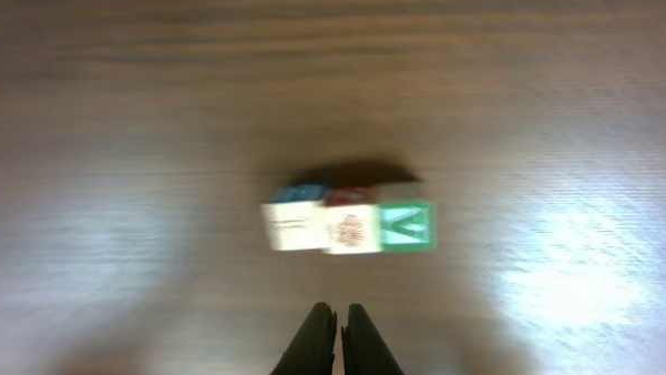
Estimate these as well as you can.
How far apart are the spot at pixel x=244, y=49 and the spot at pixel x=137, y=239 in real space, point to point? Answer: 16.3 cm.
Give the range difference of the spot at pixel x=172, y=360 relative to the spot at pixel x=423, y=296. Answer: 5.9 cm.
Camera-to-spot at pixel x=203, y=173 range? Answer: 24.3 cm.
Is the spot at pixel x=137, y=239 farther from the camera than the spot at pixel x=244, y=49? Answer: Yes.
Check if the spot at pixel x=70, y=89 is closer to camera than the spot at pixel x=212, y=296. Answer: Yes.
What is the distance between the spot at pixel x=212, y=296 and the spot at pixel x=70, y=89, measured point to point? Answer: 17.4 cm.
